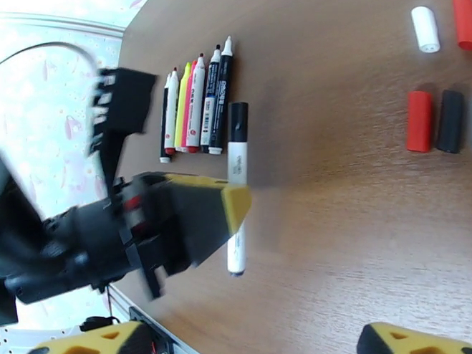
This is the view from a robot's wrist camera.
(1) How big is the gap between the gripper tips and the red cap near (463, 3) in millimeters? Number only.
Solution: 214
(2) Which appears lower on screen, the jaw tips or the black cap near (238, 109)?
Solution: the jaw tips
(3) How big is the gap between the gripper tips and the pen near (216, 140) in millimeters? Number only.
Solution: 256
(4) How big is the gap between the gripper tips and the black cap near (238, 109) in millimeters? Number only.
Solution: 174
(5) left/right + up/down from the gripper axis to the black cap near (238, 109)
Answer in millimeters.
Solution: 21 left, 31 up
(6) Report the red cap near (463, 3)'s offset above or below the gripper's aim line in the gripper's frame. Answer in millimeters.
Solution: 129 up
